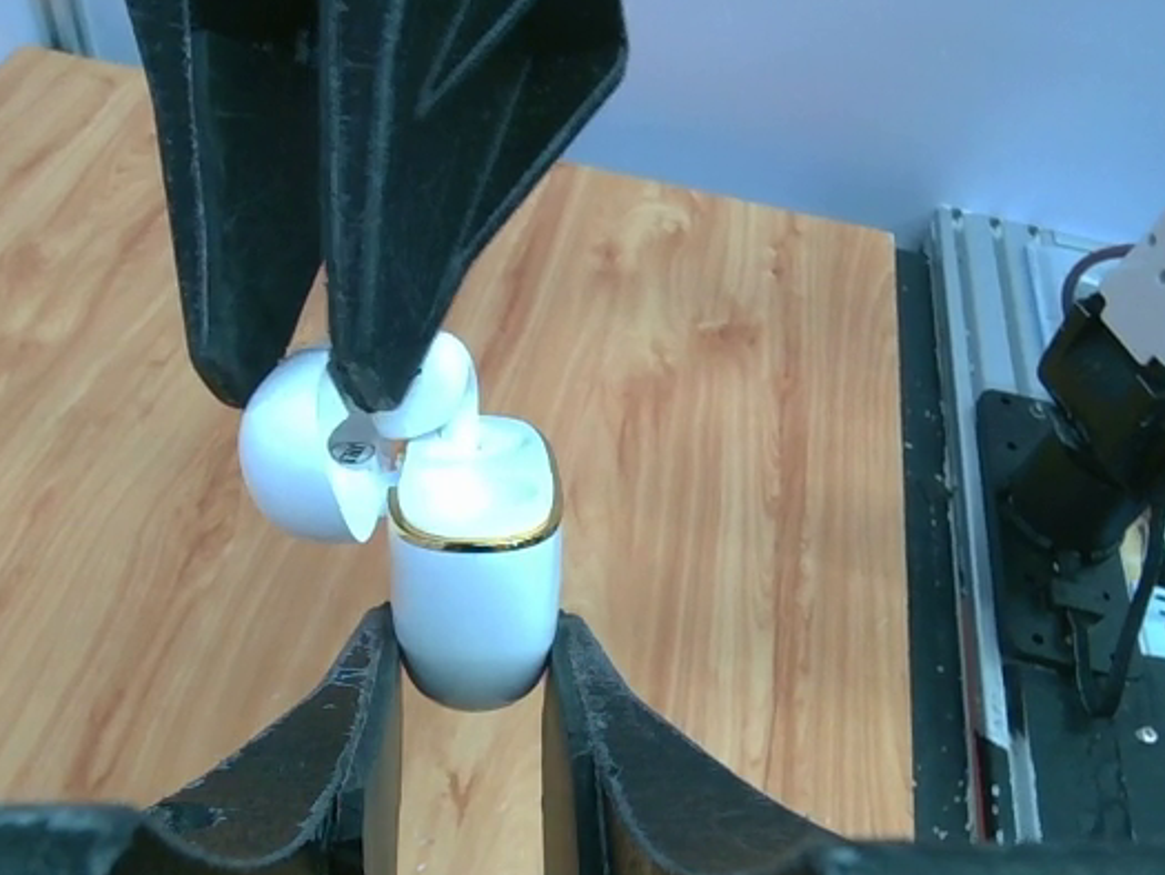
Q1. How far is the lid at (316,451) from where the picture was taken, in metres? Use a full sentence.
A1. The range from the camera to the lid at (316,451) is 0.116 metres.

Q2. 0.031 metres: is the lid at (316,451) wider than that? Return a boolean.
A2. False

